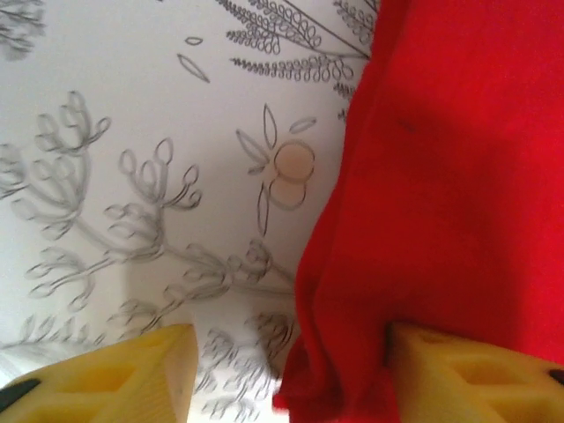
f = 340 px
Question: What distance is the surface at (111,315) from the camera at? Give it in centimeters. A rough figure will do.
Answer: 9 cm.

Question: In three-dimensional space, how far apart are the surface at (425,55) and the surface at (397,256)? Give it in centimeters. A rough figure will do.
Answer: 5 cm.

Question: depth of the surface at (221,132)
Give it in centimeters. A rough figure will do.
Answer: 9 cm.

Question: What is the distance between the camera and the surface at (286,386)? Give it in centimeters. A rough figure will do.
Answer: 10 cm.

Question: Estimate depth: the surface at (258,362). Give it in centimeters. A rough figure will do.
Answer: 10 cm.

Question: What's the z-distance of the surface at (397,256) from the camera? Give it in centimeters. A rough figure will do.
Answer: 8 cm.

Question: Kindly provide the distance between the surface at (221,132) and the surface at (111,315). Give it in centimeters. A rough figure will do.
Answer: 6 cm.

